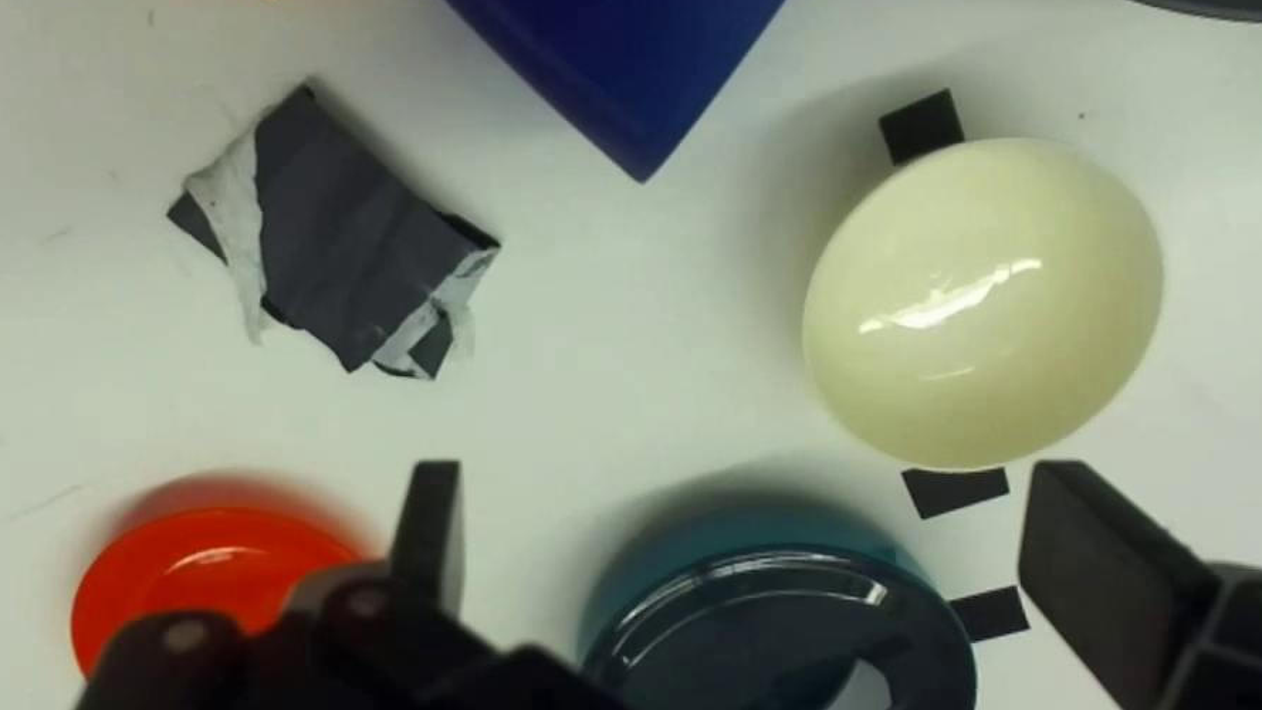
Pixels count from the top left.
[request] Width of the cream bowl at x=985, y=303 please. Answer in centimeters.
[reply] 8.2 centimeters
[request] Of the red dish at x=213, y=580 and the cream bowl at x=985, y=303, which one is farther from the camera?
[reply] The red dish
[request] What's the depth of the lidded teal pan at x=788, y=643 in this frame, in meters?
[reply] 0.287 meters
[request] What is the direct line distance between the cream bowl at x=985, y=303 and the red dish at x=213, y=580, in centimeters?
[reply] 22.1 centimeters
